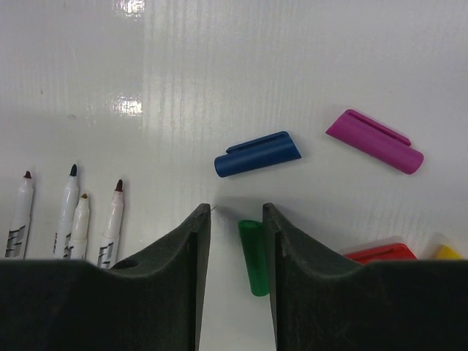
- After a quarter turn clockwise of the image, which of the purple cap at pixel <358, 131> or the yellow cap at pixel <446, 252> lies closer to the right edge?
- the purple cap
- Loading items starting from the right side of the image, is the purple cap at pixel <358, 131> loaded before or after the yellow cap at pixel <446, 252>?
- after
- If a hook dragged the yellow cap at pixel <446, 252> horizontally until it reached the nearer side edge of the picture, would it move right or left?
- right
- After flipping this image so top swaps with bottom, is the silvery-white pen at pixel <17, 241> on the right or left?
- left
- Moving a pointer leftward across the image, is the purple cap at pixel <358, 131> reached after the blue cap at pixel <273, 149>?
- no
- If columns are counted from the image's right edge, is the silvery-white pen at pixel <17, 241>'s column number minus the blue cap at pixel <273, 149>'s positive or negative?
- positive
